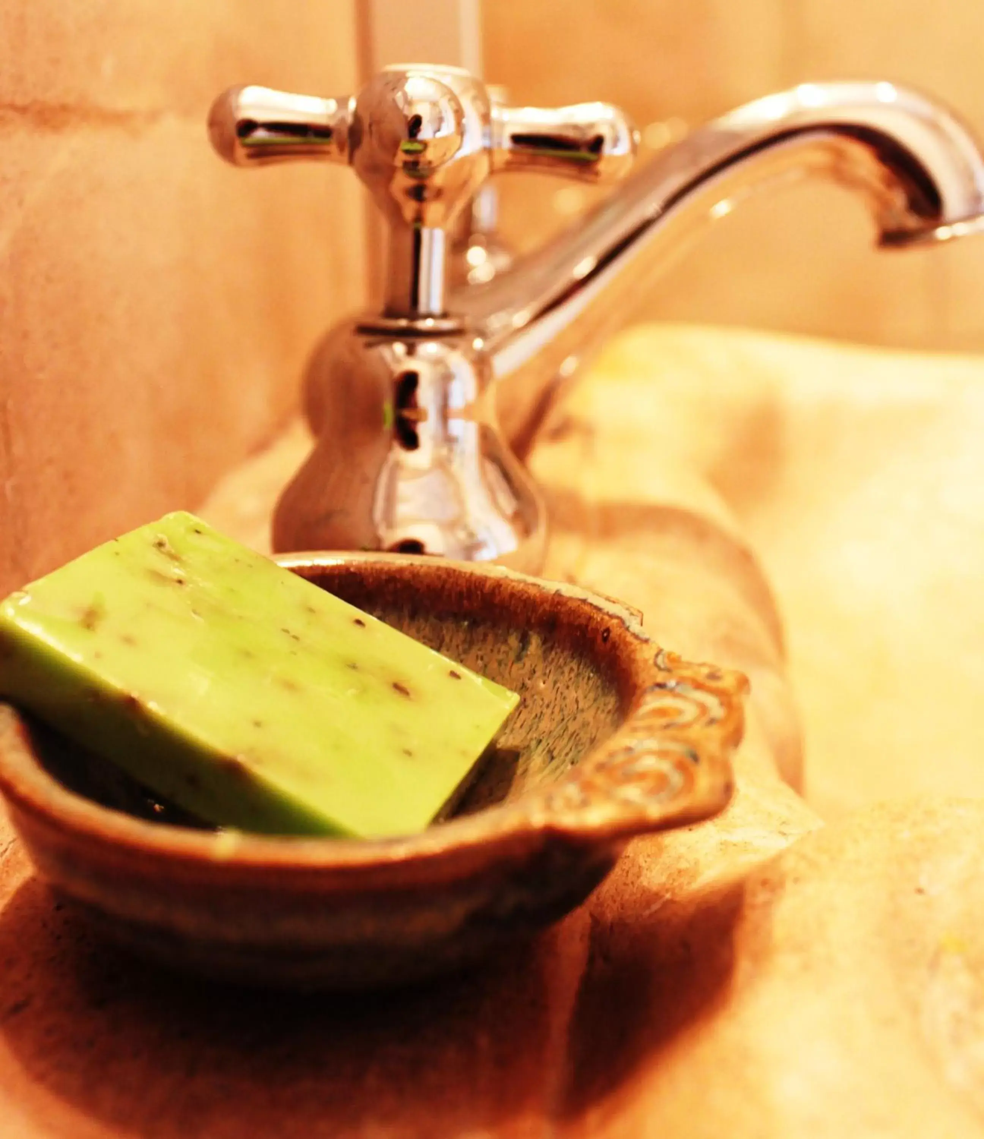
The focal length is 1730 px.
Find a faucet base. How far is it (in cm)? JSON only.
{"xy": [409, 455], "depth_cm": 31.0}
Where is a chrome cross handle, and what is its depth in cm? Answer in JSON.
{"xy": [420, 157], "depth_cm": 29.3}
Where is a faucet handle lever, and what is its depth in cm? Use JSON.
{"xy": [565, 140], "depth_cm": 30.6}
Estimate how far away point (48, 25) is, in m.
0.292
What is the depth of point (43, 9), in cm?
29.0
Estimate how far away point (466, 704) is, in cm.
23.7
